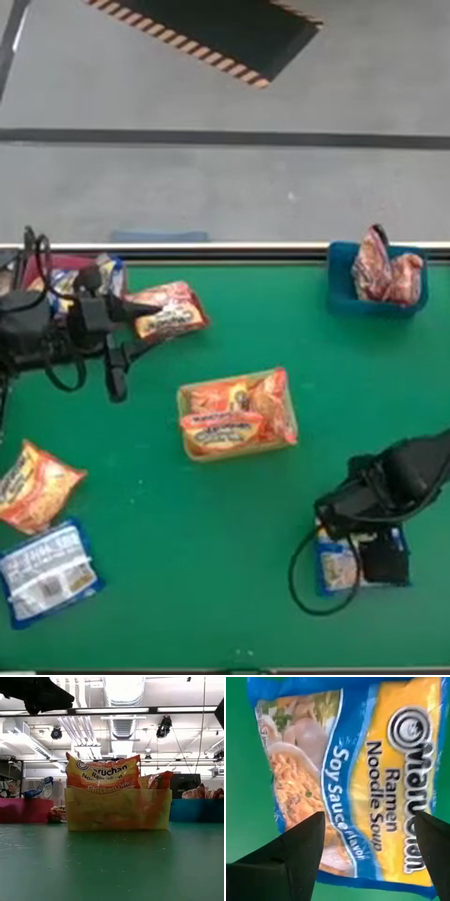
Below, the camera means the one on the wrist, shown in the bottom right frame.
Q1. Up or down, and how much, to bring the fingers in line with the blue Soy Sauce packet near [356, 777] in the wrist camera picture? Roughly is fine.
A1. Up by 0.02 m.

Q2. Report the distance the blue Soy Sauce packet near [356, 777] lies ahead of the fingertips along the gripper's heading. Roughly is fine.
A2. 0.02 m.

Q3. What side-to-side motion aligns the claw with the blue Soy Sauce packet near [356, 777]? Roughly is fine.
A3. Left by 0.01 m.

